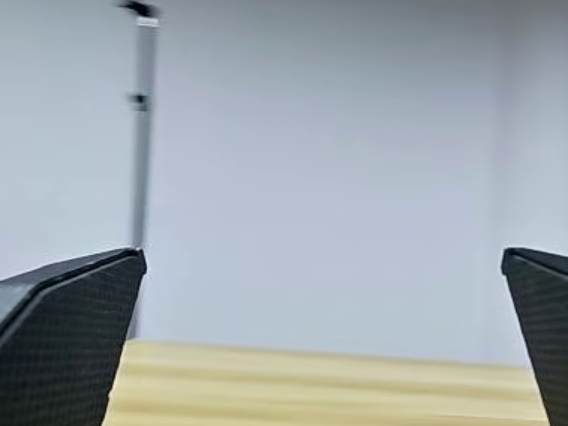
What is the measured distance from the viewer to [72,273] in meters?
0.08

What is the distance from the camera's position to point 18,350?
0.07 meters

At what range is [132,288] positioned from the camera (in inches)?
3.86

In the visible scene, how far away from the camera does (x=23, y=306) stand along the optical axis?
0.222 ft

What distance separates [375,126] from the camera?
1.24 metres

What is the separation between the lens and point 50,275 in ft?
0.25
